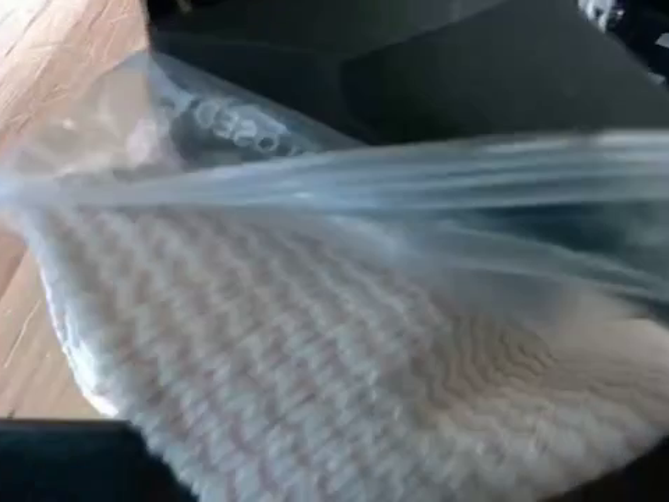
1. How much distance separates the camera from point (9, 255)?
about 0.141 metres
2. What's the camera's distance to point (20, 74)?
about 0.189 metres
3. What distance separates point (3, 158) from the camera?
about 0.162 metres
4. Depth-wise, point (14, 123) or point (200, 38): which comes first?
point (200, 38)
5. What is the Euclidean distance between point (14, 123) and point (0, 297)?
about 0.078 metres
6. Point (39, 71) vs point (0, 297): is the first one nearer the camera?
no
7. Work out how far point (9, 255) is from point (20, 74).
about 0.094 metres
